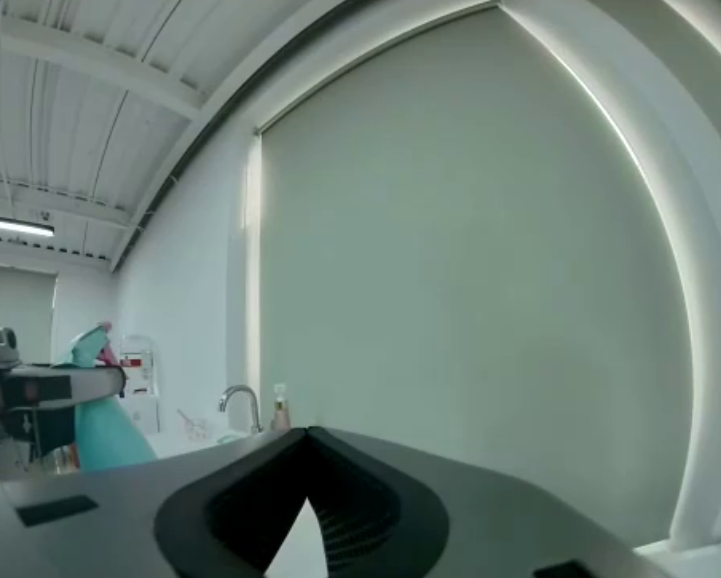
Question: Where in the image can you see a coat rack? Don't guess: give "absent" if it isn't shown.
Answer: absent

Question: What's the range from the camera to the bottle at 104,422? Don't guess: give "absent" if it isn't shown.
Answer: 12.3 cm

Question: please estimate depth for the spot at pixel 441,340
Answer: 69.6 cm

